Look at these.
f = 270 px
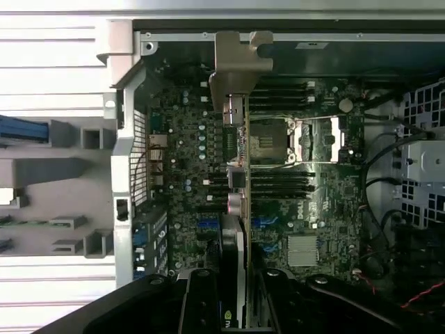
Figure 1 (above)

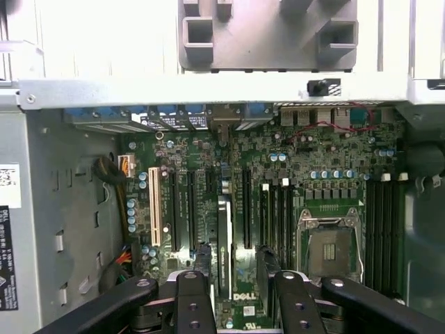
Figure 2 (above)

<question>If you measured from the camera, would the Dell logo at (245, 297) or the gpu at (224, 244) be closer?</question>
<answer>The gpu</answer>
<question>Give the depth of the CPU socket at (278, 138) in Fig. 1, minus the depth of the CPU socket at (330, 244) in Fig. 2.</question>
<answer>7.4 cm</answer>
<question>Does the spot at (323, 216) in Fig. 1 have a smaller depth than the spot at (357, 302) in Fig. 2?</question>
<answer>Nope</answer>
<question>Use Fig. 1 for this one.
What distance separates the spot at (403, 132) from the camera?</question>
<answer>About 40.0 cm</answer>
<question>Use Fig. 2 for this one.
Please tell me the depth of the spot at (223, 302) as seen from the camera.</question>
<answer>About 31.6 cm</answer>
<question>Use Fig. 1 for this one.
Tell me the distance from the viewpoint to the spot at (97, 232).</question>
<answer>About 40.1 cm</answer>
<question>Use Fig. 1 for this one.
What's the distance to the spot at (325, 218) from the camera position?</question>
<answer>About 39.8 cm</answer>
